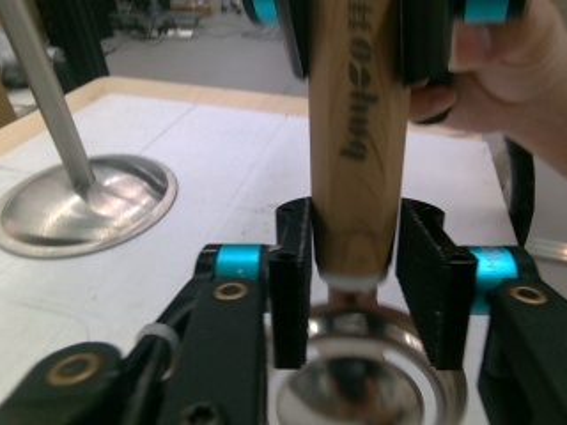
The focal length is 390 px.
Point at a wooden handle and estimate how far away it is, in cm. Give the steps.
Pixel: (358, 96)
Edges: (310, 145), (403, 145)
Apparent span = 403 - 310 = 93 px
Physical span ~ 2.0 cm
Depth = focal length * physical span / apparent span = 390 * 2.0 / 93 = 8.4 cm
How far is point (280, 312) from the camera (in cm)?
7.3
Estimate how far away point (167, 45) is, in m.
2.773
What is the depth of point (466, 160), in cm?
42.8
